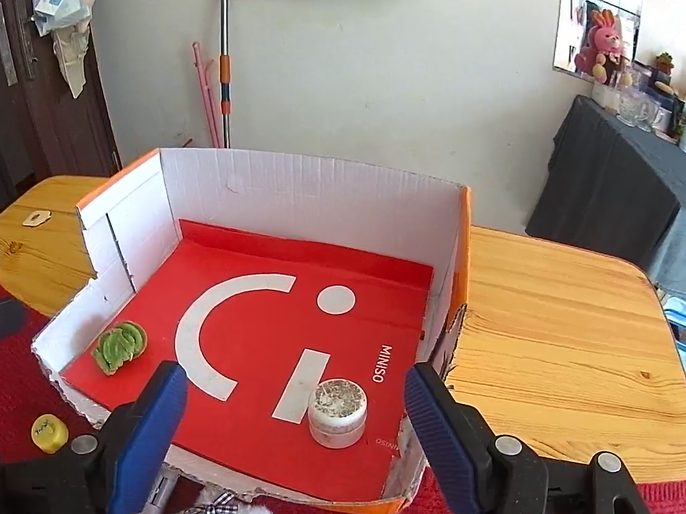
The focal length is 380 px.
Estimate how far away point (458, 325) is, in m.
0.170
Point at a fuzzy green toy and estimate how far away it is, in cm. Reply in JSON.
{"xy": [121, 347], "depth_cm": 25.9}
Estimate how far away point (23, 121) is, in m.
0.767
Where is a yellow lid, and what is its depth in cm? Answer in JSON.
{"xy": [50, 432], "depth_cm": 21.9}
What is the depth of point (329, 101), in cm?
119.2
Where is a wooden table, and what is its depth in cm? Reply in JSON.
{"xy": [560, 332], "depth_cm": 28.2}
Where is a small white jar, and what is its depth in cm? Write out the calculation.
Location: (337, 412)
Edges: (307, 414), (367, 414)
Size in the image = 367 − 307 = 60 px
Real size ≈ 3.4 cm
Depth = focal length × real size / size in the image = 380 × 3.4 / 60 = 21.5 cm
